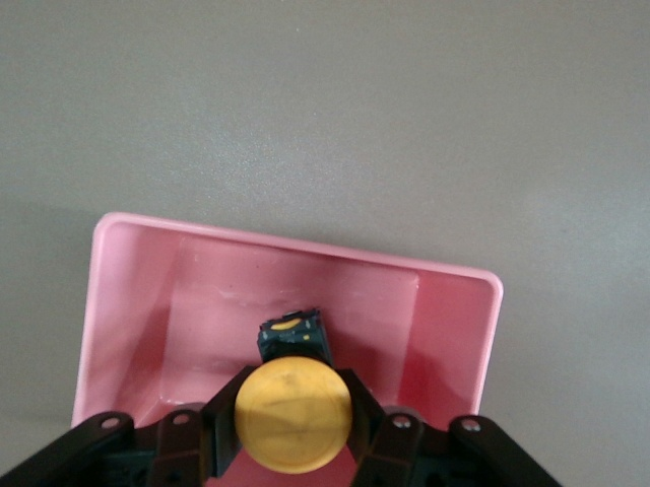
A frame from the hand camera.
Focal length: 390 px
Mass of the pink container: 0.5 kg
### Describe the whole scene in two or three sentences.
A pink rectangular container sits on a plain grey surface, seen from above. A black gripper with a round yellow object between its arms reaches in from the bottom of the view. A small dark item with yellow markings is visible just beyond the yellow disc, over the container.

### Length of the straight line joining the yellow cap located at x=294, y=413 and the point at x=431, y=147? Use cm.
The Euclidean distance from the yellow cap located at x=294, y=413 to the point at x=431, y=147 measures 14.9 cm.

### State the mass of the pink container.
The pink container has a mass of 0.5 kg.

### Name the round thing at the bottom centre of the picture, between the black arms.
A yellow disc or cap

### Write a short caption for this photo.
A black gripper with a round yellow part hovers over a pink container on a grey surface.

